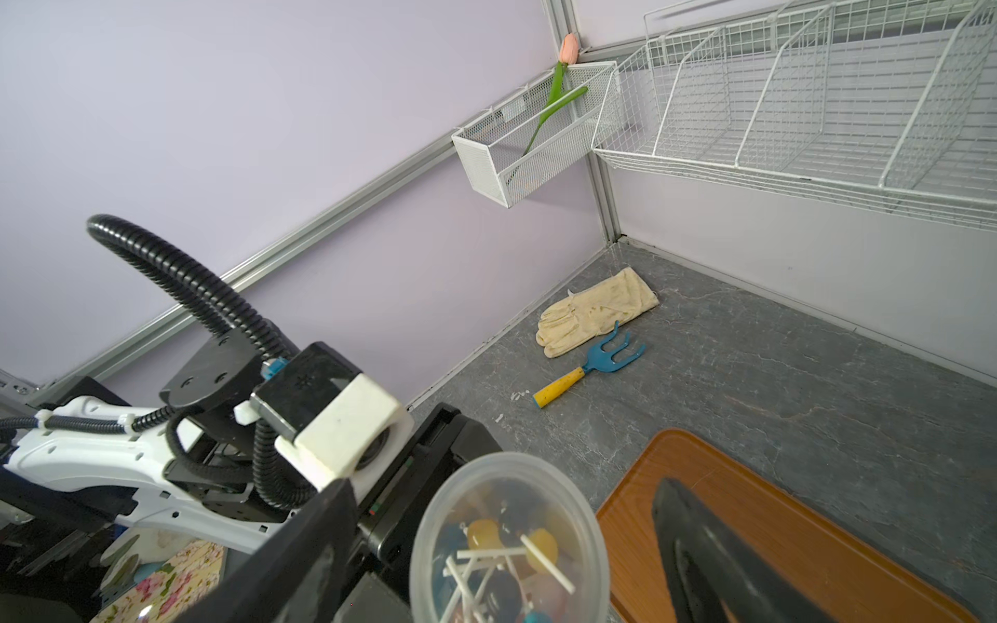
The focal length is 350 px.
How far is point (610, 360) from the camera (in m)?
0.630
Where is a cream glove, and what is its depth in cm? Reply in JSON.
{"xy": [583, 316], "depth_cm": 72.2}
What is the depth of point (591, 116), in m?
0.576
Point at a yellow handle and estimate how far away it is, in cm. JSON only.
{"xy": [569, 379], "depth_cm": 62.4}
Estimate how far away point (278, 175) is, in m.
0.543
